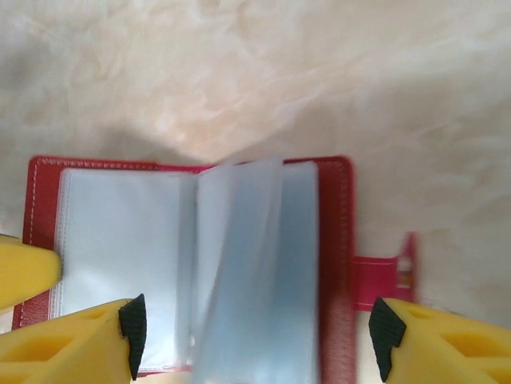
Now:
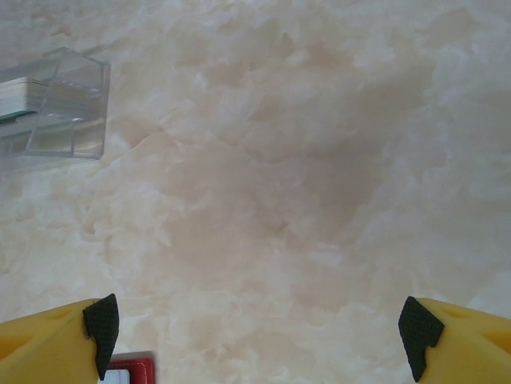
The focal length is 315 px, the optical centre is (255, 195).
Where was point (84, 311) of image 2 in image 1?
on the gripper
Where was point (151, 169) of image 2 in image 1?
out of view
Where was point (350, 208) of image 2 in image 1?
out of view
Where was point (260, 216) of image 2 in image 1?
out of view
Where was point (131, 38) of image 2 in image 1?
out of view
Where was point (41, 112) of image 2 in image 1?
out of view
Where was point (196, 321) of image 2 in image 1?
[404, 91]
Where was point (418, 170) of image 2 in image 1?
out of view
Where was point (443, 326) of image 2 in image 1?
on the gripper
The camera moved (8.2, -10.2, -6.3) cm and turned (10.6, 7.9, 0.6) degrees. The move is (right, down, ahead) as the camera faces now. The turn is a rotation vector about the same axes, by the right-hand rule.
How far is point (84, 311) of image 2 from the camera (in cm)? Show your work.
Same point in image 1: it moves with the camera, so can't triangulate
Depth ≈ 8.0 cm
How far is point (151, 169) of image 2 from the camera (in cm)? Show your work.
Same point in image 1: out of view, so can't triangulate
Depth ≈ 24.8 cm
